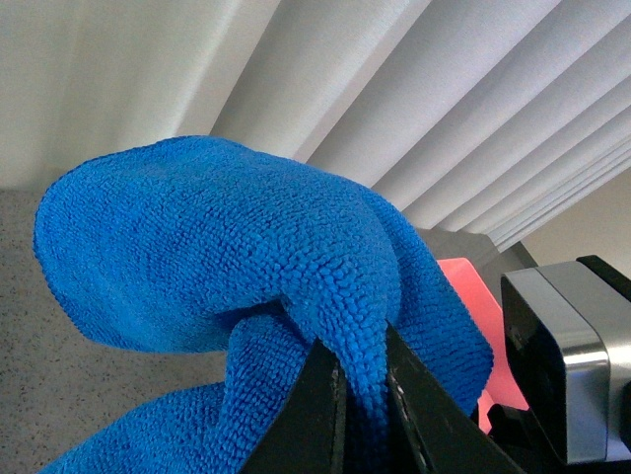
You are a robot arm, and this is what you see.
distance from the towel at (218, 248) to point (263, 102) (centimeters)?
42.2 cm.
